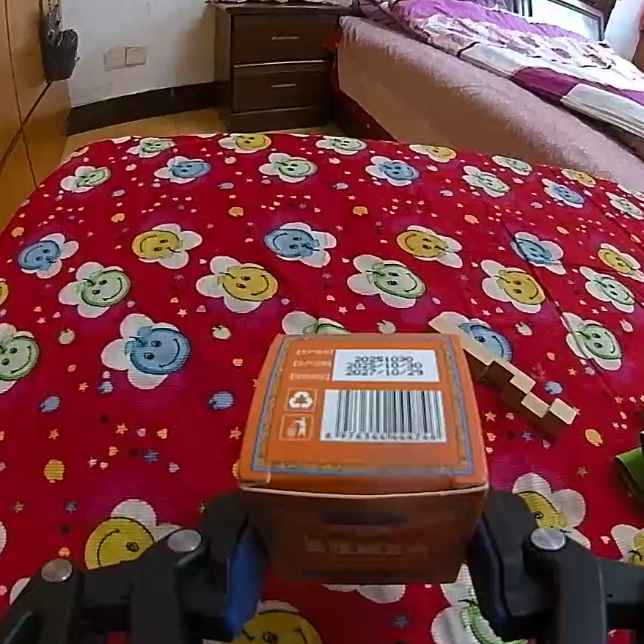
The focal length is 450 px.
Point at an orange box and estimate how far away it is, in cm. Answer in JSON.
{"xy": [363, 468], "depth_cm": 7.5}
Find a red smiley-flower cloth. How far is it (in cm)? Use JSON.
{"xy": [78, 418], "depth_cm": 14.6}
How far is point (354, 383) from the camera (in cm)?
8.8
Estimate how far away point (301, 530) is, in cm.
8.1
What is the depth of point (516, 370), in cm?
18.7
